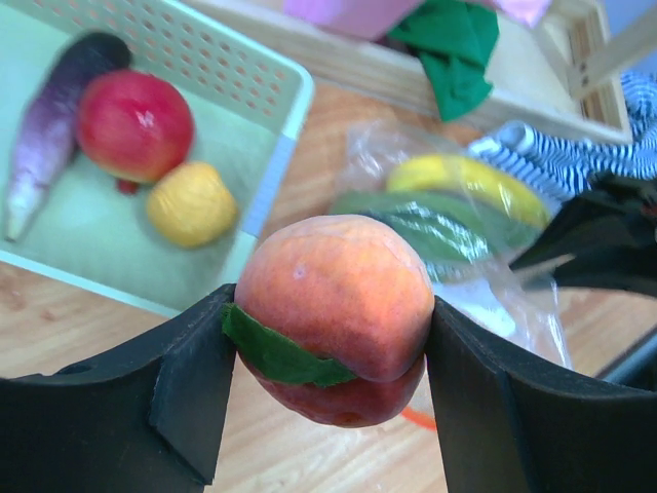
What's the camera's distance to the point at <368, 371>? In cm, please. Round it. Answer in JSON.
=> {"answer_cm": 11}
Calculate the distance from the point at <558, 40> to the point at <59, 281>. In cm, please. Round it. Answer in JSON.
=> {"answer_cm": 68}
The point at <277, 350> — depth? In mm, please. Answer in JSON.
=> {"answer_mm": 115}
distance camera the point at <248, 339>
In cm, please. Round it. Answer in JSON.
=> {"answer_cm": 12}
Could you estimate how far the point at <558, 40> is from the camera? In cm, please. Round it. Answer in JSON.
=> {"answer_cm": 58}
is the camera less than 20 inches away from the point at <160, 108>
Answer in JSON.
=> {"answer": true}
